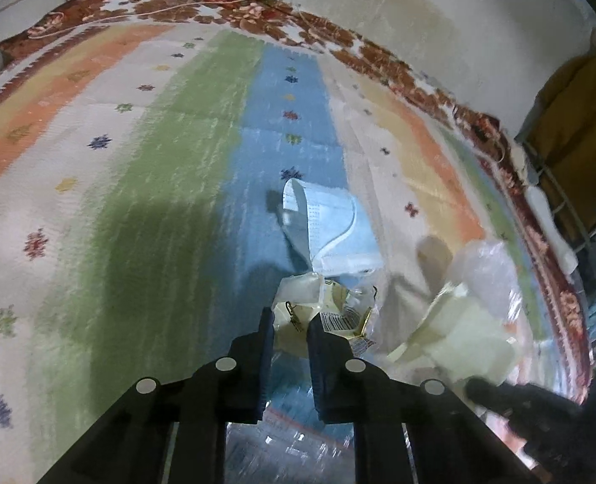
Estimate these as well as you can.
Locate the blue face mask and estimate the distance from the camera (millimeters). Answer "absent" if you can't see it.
(x=328, y=228), 186 millimetres
